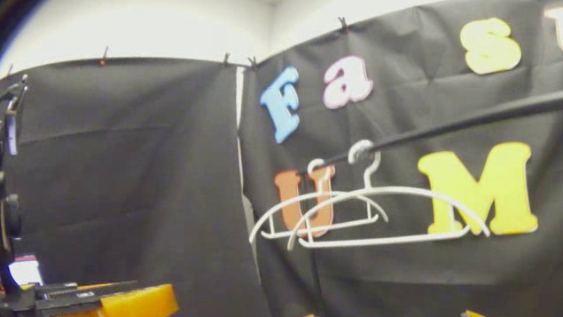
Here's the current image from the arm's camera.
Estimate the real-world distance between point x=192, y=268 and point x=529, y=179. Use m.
1.242 metres

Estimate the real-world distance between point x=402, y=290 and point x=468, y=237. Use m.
0.281 metres

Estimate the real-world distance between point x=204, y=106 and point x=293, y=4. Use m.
1.333 metres

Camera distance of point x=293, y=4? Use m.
1.981 metres

